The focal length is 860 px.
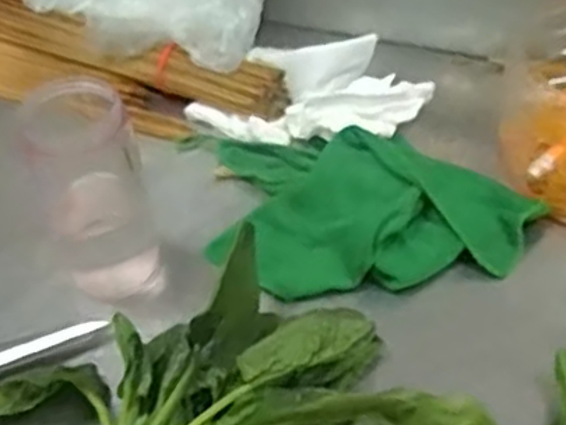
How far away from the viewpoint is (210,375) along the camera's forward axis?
0.48 m

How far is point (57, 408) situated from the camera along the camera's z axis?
0.51 meters

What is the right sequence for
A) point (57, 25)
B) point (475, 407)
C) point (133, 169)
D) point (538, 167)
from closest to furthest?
point (475, 407)
point (133, 169)
point (538, 167)
point (57, 25)

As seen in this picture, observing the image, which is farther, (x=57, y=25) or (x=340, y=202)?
(x=57, y=25)

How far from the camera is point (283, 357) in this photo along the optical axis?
438 millimetres

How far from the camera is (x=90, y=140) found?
1.654ft

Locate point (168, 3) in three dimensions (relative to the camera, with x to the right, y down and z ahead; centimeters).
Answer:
(-9.3, -17.0, 69.5)

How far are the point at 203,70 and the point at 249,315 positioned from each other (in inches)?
9.91

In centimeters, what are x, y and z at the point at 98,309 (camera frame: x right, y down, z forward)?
(-12.6, 6.7, 58.3)

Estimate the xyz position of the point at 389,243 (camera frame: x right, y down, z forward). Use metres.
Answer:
(0.070, 0.021, 0.566)

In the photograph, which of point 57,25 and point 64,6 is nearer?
point 64,6

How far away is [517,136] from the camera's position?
24.12 inches

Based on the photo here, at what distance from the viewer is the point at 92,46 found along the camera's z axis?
73.1 centimetres

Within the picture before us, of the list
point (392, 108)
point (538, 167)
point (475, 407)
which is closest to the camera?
point (475, 407)

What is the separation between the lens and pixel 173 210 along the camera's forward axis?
0.67 meters

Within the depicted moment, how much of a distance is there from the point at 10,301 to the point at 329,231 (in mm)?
224

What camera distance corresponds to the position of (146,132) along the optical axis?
2.298 ft

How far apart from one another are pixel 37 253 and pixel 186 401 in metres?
0.19

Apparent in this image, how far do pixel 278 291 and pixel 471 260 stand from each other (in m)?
0.13

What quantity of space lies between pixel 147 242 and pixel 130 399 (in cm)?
14.2

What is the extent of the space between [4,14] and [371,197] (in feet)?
1.36

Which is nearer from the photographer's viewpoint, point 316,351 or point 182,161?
point 316,351

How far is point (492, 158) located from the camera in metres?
0.64
